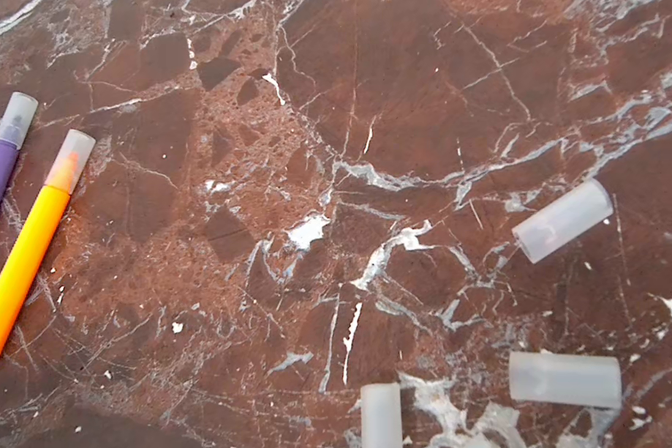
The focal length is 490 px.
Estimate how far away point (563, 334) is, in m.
0.18
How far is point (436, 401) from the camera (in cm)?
19.0
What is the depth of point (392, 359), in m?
0.20
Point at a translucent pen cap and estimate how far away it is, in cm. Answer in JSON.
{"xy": [69, 163], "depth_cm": 30.2}
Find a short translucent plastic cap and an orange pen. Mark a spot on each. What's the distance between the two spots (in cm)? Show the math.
Short translucent plastic cap: at (556, 225), depth ≈ 19.0 cm
Orange pen: at (25, 258), depth ≈ 28.1 cm
Gap in the image plane ≈ 27.1 cm
Depth gap = 28.1 − 19.0 = 9.1 cm
Total distance = √(gap in the image plane² + depth gap²) = √(27.1² + 9.1²) = 28.6 cm
